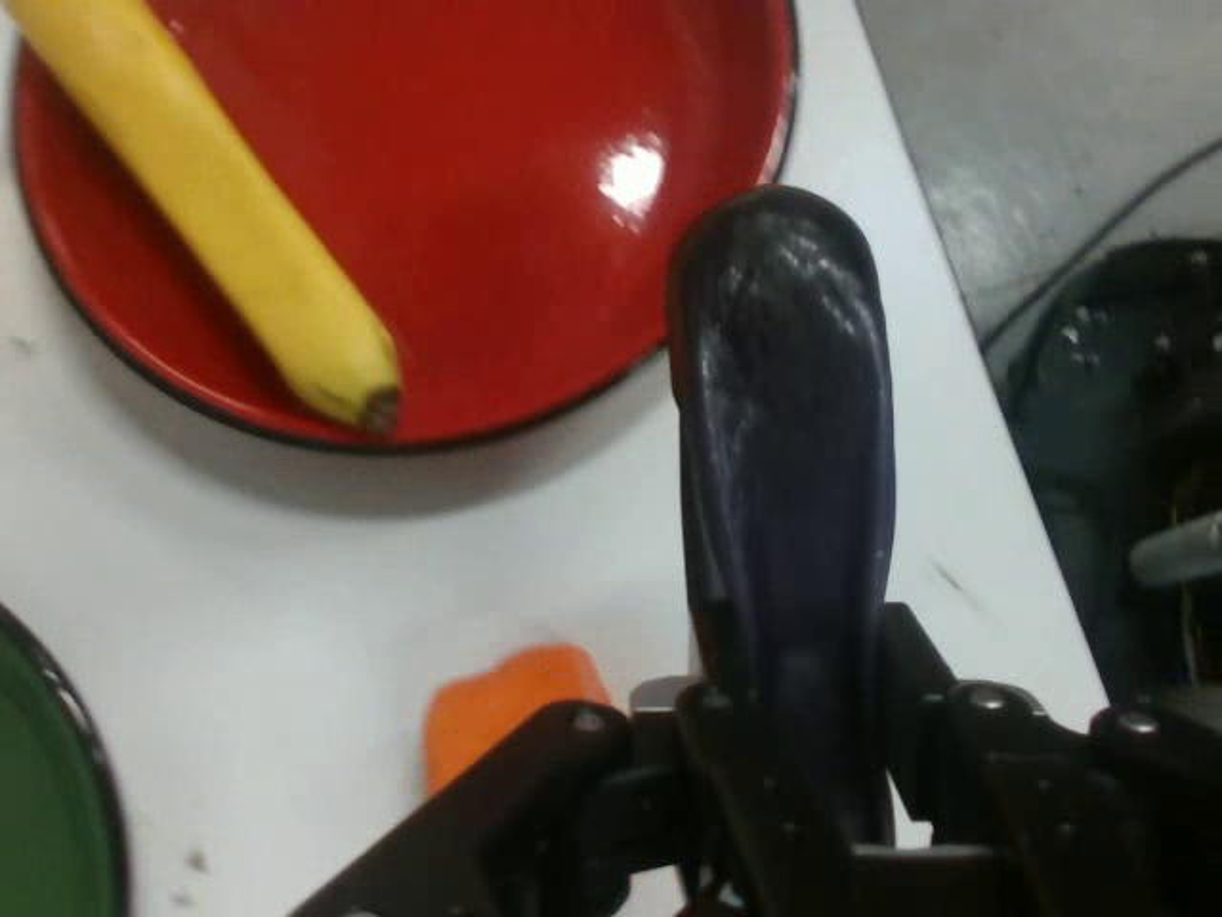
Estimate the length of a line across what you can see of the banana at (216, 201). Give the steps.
Real span ~ 3.0 cm
Edge pixels: (178, 230), (262, 167)
Apparent span = sqrt((262 - 178)**2 + (230 - 167)**2) = 105 px
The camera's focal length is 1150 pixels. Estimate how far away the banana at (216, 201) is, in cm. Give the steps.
Distance = focal length * real span / apparent span = 1150 * 3.0 / 105 = 32.9 cm
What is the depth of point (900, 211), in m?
0.375
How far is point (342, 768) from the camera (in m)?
0.351
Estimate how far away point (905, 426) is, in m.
0.358
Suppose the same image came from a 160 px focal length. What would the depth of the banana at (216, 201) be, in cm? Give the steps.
Distance = focal length * real span / apparent span = 160 * 3.0 / 105 = 4.6 cm
